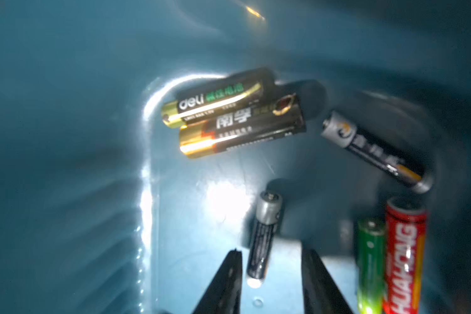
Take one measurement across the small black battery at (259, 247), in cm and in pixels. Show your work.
Physical size ≈ 4.8 cm
Endpoints: (252, 287), (271, 192)
Size in pixels = √((271 − 252)² + (287 − 192)²) = 97 px
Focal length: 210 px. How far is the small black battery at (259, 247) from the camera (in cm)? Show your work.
Depth = focal length × physical size ÷ size in pixels = 210 × 4.8 ÷ 97 = 10.4 cm
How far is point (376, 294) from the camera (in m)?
0.089
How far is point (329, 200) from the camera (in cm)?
9.1
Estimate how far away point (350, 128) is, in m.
0.076
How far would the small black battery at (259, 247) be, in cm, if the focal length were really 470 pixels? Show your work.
Depth = focal length × physical size ÷ size in pixels = 470 × 4.8 ÷ 97 = 23.3 cm
